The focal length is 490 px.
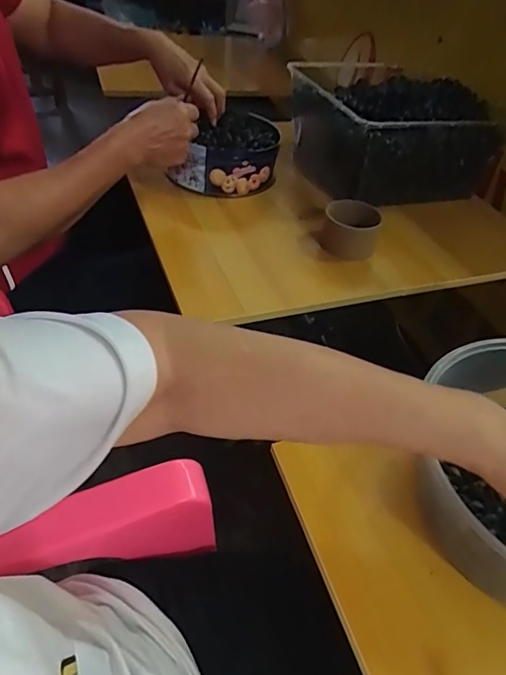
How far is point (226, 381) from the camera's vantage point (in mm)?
294

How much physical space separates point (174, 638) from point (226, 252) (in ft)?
1.61

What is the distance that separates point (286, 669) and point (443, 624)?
0.565 ft

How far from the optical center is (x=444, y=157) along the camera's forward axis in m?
0.82

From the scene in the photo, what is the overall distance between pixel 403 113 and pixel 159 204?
1.396 ft

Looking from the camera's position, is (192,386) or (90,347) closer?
(90,347)

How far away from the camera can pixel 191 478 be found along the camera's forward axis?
460 mm

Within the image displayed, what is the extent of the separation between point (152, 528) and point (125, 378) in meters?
0.24

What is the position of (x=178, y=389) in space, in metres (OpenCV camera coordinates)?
(-0.045, 0.032, 0.296)

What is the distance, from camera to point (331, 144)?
875mm

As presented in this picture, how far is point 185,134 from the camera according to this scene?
71.2cm

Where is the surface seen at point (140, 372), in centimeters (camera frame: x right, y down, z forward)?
(-6.2, 1.9, 27.1)

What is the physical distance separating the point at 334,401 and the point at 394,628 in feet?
0.61

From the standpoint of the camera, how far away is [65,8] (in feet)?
2.93

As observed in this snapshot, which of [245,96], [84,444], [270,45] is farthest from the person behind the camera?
[270,45]

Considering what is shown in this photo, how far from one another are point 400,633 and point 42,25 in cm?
110.0

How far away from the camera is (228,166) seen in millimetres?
792

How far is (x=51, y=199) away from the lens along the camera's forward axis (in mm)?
605

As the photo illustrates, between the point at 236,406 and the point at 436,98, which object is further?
the point at 436,98

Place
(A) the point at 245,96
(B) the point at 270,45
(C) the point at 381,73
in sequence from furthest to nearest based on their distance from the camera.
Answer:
(B) the point at 270,45 → (A) the point at 245,96 → (C) the point at 381,73

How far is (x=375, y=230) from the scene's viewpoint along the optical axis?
2.279 feet

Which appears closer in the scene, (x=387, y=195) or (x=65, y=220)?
(x=65, y=220)

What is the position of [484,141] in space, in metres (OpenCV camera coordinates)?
(0.389, -0.328, 0.821)
